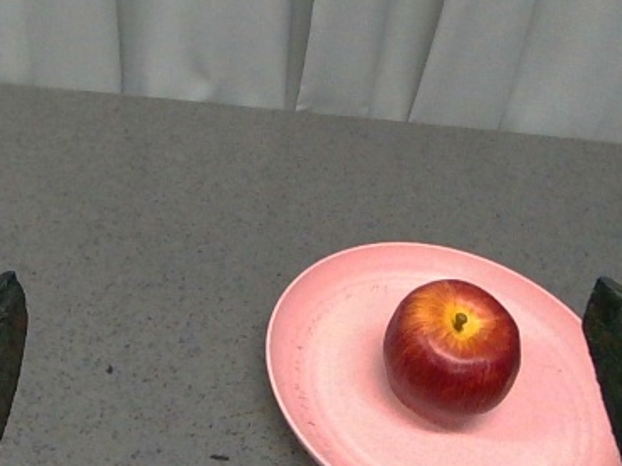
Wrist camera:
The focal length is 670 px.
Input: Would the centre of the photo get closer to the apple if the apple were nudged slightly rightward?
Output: No
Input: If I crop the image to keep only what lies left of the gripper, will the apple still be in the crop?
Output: No
